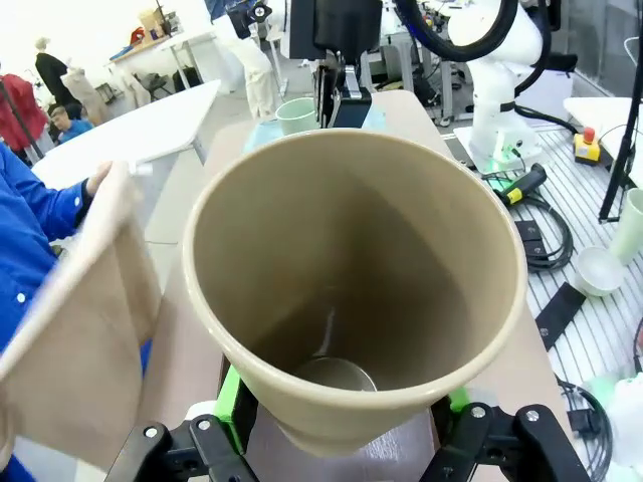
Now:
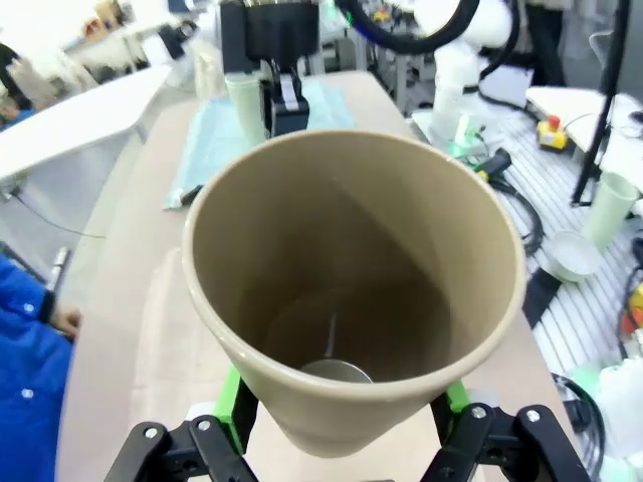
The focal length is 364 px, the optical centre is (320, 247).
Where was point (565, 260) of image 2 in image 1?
[589, 275]
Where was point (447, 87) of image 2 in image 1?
[485, 105]
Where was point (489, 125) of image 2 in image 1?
[526, 139]
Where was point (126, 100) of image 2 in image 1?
[181, 117]
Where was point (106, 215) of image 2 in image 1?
[163, 220]
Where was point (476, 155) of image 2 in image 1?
[514, 170]
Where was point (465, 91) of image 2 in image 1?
[502, 108]
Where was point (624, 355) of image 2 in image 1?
[638, 369]
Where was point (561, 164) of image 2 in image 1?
[595, 177]
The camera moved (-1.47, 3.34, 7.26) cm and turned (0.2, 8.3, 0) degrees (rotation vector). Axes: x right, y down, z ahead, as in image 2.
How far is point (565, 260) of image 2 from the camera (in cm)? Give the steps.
Match in image 1: (589, 275)
Lens distortion: too large to triangulate
Depth ≈ 56.9 cm
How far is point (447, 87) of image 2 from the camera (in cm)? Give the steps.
Match in image 1: (485, 105)
Lens distortion: too large to triangulate
Depth ≈ 80.0 cm
